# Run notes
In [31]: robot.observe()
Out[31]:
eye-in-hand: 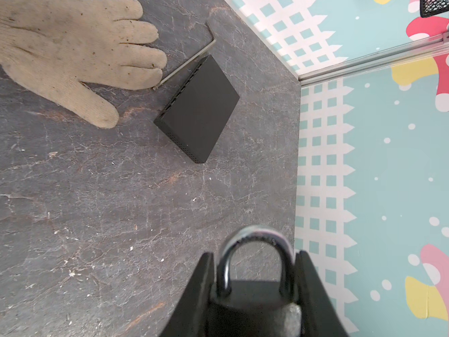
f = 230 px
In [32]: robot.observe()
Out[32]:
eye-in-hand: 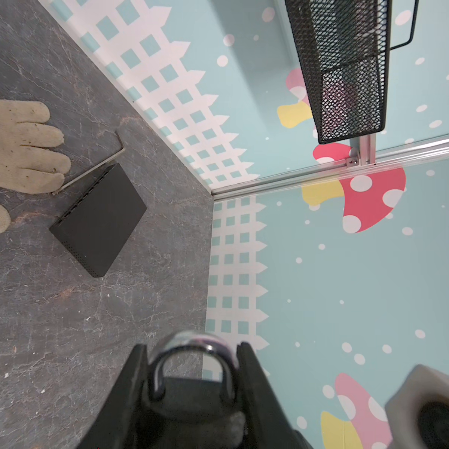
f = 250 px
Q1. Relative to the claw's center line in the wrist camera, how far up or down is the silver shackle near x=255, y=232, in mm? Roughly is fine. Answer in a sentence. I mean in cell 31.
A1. That's 22 millimetres up, gripper frame.

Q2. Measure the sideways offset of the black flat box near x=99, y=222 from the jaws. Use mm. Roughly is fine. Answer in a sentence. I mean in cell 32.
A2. That's 133 millimetres to the left.

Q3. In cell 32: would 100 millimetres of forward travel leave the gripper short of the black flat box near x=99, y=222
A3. Yes.

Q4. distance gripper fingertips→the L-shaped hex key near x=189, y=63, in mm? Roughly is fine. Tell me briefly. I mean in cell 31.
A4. 374 millimetres from the fingertips.

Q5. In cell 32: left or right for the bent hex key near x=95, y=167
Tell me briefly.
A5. From what I can see, left.

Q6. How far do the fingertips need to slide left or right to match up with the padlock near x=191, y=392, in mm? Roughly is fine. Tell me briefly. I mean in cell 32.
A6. Approximately 2 millimetres to the right.

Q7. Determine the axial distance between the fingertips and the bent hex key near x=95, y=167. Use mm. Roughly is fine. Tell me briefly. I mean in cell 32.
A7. About 357 millimetres along the axis.

